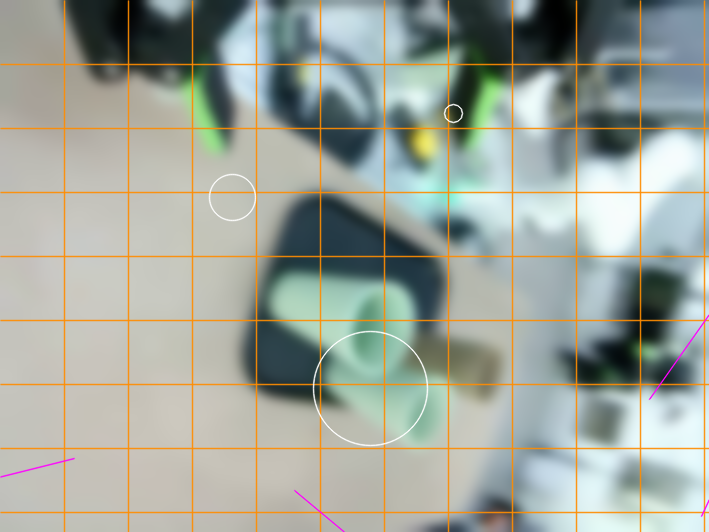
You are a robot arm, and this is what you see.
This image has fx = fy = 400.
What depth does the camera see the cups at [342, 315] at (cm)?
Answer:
about 35.1 centimetres
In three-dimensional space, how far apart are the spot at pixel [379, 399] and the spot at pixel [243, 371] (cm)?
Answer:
about 16.4 centimetres
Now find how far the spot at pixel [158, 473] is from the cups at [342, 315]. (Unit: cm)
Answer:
about 30.2 centimetres
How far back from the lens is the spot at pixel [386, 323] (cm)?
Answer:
about 41.5 centimetres
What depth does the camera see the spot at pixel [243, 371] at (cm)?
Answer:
about 45.4 centimetres
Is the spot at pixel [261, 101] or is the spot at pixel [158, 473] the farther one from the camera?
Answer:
the spot at pixel [261, 101]
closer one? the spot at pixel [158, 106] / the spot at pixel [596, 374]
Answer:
the spot at pixel [158, 106]
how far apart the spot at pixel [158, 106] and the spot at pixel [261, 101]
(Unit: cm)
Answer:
about 26.5 centimetres
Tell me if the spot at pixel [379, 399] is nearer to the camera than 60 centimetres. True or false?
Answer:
true
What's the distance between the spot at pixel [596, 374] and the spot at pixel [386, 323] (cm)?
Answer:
about 375.4 centimetres
